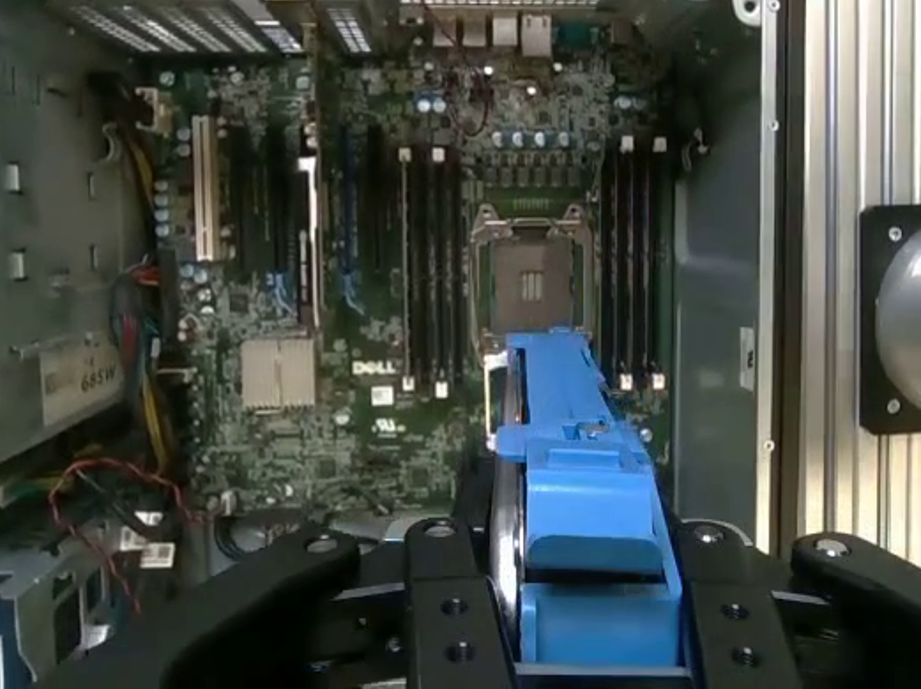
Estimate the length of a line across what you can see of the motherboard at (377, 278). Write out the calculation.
Actual span ≈ 31.7 cm
Opposite edges: (162, 292), (670, 259)
Span in pixels = √((670 - 162)² + (292 - 259)²) = 509 px
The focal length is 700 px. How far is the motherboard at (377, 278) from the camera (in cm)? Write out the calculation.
Depth = focal length · actual span / span in pixels = 700 · 31.7 / 509 = 43.6 cm
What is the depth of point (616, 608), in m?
0.099
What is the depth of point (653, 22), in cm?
36.6
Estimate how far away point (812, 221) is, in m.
0.481
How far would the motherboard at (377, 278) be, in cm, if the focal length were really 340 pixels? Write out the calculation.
Depth = focal length · actual span / span in pixels = 340 · 31.7 / 509 = 21.2 cm
